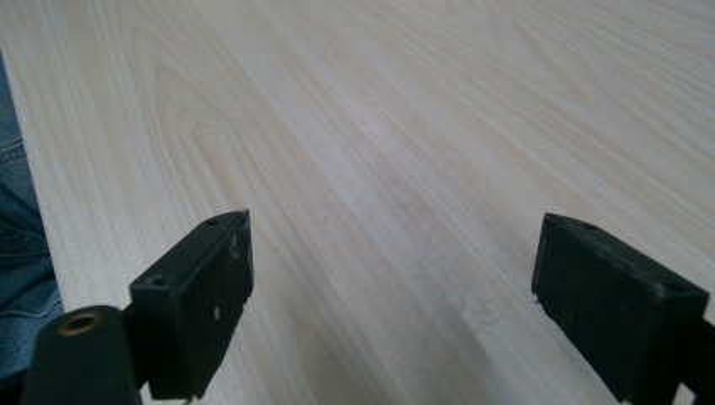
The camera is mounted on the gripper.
When the surface at <390, 387> and the surface at <513, 120> are compared by camera distance, the farther is the surface at <513, 120>.
The depth of the surface at <263, 277> is 5.3 in.
For the surface at <370, 70> versus the surface at <322, 307>, closer to the camera is the surface at <322, 307>.
Judging by eye, the surface at <638, 272> is 2.7 in from the camera.
The range from the camera to the surface at <670, 299> is 2.5 in.
The straight-line distance between the surface at <322, 307> and the surface at <513, 120> is 4.8 in.
The straight-line distance between the surface at <370, 70> and the surface at <670, 299> is 6.4 in.
